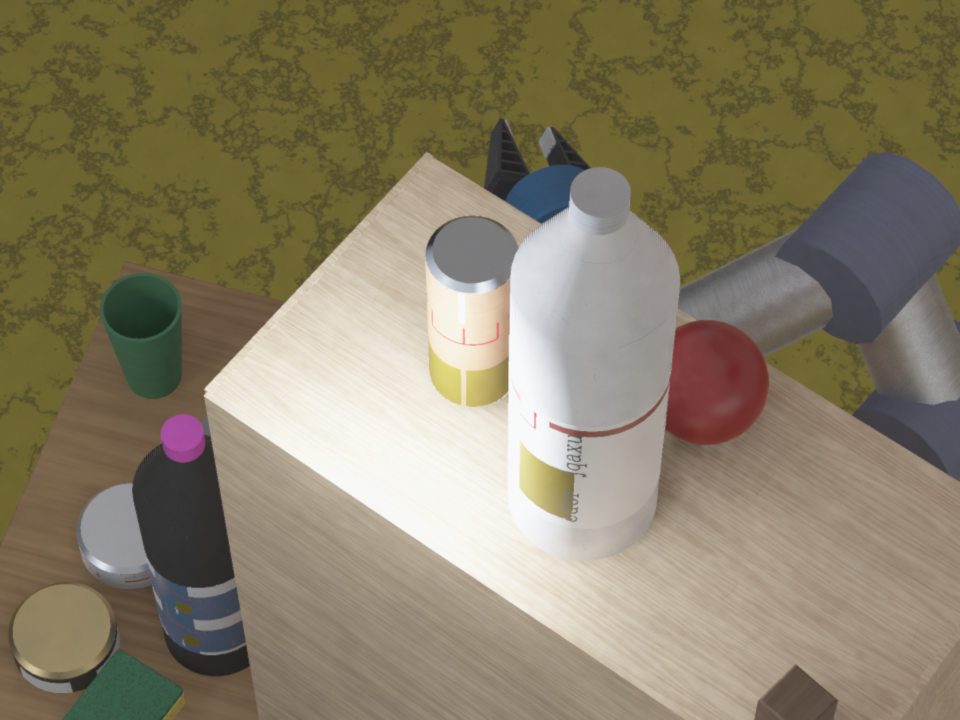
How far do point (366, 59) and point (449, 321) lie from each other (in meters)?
2.135

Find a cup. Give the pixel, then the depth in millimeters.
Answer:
(145, 332), 2343 millimeters

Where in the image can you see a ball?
[714,383]

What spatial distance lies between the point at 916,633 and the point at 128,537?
83.6cm

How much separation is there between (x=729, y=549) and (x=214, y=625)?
62.8 cm

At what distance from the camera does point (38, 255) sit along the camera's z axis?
3528mm

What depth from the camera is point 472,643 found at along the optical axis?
5.547ft

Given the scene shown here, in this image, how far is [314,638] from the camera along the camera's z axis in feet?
6.132

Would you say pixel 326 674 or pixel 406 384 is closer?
pixel 406 384

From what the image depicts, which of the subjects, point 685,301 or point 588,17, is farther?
point 588,17

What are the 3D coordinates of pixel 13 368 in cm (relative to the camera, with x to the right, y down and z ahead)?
(-57.6, 1.0, 344.0)

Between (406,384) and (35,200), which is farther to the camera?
(35,200)

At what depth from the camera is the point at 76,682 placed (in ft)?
7.179

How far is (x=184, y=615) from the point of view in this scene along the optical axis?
2.126 metres

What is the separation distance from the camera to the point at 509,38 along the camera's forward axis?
3.707 metres

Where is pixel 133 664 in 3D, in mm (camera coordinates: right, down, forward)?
(-272, 239, 2190)

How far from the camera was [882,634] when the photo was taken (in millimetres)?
1594

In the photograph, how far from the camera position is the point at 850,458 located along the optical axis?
5.427 feet

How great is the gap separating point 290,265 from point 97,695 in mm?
1397
